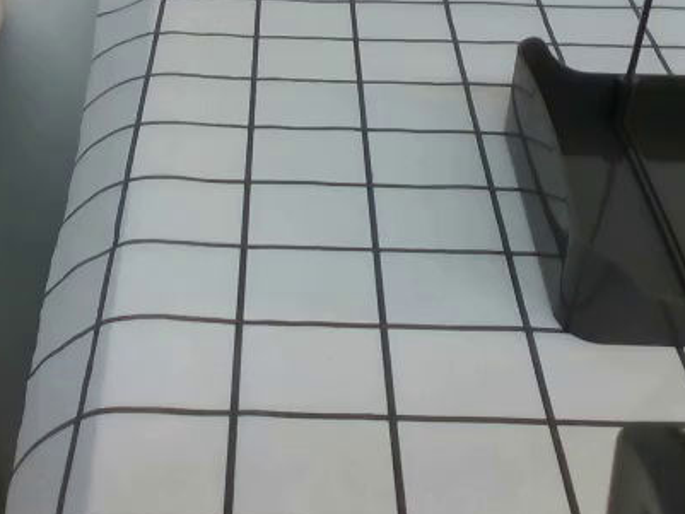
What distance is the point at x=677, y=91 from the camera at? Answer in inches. I'd estimate 18.9 in.
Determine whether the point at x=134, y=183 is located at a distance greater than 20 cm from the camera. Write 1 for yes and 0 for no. 1
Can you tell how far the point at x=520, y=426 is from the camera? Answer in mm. It's 342 mm away.
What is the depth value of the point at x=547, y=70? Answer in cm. Approximately 46.9 cm.
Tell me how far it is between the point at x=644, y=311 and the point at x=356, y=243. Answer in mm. Estimated: 110 mm.
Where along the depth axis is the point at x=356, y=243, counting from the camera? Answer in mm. It's roughly 407 mm from the lens.
